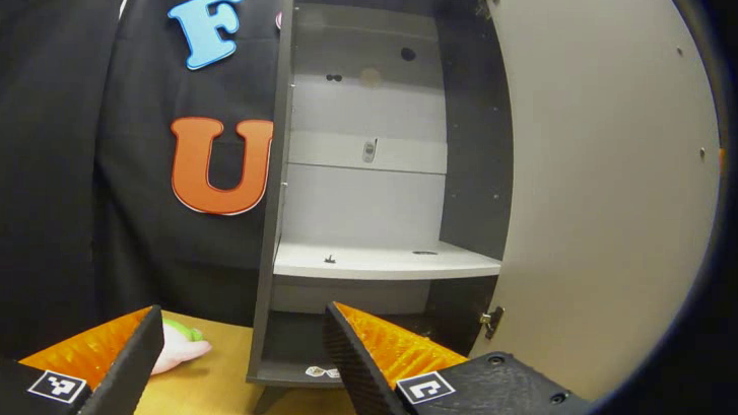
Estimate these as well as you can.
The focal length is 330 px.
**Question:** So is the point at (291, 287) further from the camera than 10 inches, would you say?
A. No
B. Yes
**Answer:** B

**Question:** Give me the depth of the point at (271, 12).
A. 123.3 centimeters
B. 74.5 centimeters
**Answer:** B

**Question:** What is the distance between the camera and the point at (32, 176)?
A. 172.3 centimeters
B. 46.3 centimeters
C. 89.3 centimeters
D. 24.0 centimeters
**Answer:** B

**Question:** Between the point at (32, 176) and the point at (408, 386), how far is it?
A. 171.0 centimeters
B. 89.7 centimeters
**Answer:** B

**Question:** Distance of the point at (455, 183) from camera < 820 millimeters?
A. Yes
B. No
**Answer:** A

